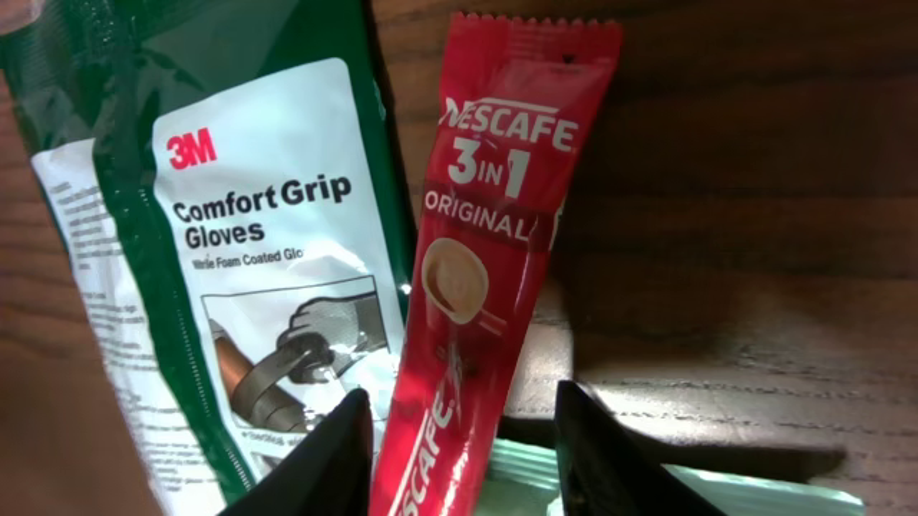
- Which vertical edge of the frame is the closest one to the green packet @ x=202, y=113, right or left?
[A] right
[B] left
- [B] left
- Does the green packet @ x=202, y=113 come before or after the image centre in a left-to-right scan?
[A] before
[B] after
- [A] before
